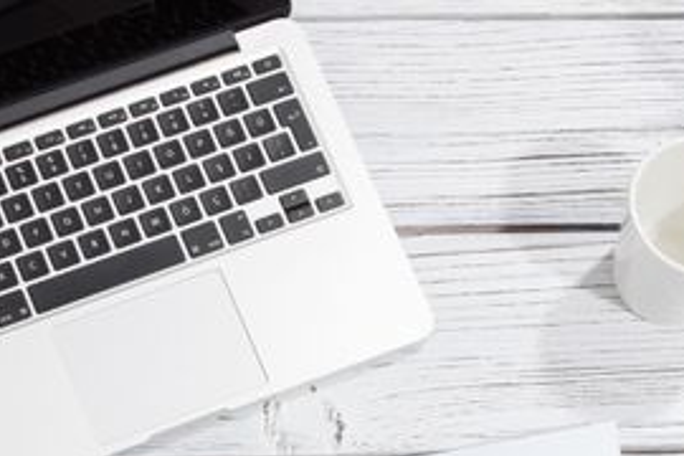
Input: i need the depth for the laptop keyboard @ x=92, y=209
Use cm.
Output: 110.8 cm
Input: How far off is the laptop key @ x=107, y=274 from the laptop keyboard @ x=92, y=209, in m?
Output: 0.039 m
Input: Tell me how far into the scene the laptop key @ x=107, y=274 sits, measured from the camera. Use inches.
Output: 43.5 in
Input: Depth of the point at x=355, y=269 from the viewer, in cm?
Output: 111.9 cm
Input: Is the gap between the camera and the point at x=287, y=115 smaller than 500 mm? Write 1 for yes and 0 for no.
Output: 0
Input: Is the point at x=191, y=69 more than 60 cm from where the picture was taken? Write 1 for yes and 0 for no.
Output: 1
